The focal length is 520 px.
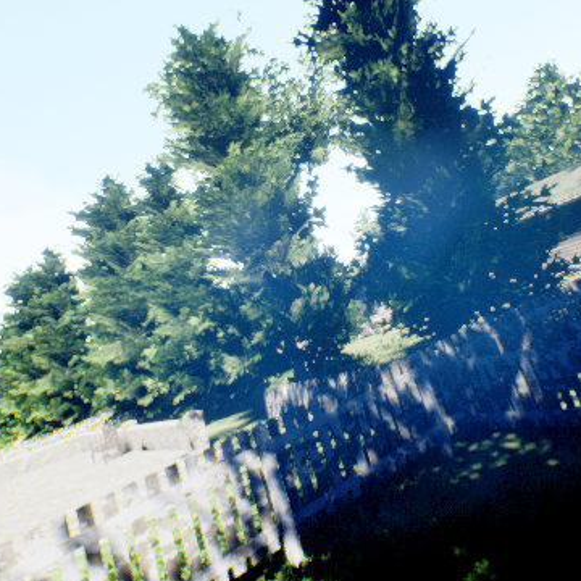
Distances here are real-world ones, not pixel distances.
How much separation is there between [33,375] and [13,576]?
134 ft

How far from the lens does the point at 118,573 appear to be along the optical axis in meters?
5.22

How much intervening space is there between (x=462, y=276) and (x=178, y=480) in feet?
23.9

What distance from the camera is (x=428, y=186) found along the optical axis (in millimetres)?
11230

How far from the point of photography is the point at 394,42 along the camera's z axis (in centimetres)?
1097

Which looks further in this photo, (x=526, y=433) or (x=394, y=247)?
(x=394, y=247)

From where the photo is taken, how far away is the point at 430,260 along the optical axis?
36.6 ft

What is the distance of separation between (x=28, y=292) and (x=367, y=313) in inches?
1318

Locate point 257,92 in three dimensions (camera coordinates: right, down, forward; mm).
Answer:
(-1197, -7112, 17718)

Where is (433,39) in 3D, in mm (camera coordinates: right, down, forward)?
(3583, -6309, 11933)

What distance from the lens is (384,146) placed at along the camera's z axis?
11.6 m

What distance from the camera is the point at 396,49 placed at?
11.2 metres

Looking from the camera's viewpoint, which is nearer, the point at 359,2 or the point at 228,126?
the point at 359,2

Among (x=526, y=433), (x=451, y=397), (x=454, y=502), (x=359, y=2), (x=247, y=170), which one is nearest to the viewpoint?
(x=454, y=502)

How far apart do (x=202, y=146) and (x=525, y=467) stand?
13.8 m

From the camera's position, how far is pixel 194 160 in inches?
680

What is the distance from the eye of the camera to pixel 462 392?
8061mm

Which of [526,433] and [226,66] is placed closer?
[526,433]

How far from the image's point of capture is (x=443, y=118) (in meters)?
10.9

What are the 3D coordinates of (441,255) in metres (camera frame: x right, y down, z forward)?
(3.39, -0.82, 11.39)

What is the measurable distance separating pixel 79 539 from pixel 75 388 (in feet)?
100

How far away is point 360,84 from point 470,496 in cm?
887

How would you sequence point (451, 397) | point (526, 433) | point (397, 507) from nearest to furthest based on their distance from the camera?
point (397, 507), point (526, 433), point (451, 397)
